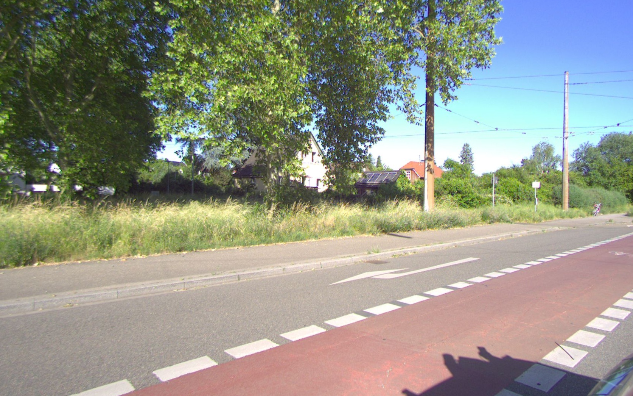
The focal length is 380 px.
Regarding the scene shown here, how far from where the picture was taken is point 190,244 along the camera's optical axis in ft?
28.5

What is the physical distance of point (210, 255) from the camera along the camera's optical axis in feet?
27.1

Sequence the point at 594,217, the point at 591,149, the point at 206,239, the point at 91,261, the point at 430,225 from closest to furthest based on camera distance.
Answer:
the point at 91,261 < the point at 206,239 < the point at 430,225 < the point at 594,217 < the point at 591,149

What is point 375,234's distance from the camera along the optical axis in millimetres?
12598

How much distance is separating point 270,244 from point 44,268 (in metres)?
4.85

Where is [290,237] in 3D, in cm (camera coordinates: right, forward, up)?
(-74, 1065, -106)

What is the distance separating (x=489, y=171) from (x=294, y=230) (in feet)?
115

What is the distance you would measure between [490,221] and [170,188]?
37.0 m

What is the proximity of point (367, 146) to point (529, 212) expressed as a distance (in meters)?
13.8

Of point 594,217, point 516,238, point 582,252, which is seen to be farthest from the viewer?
point 594,217

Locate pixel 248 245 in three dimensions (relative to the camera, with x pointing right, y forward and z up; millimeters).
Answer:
(-1727, 9506, -1163)

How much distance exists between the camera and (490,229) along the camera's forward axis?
15.8 meters

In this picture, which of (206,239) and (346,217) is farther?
(346,217)

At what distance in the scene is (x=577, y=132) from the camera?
26736mm

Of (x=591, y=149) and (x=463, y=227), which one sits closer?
(x=463, y=227)

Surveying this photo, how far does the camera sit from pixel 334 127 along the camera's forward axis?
19.6 m

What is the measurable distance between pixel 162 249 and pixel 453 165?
64.0 m

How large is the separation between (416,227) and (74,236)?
36.8 ft

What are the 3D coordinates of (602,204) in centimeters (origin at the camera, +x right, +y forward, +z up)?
(2244, 2983, -44)

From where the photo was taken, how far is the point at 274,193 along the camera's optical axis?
14.3m

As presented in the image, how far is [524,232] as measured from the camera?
1550 cm

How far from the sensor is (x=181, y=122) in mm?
12395

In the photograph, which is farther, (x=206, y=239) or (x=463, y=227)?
(x=463, y=227)
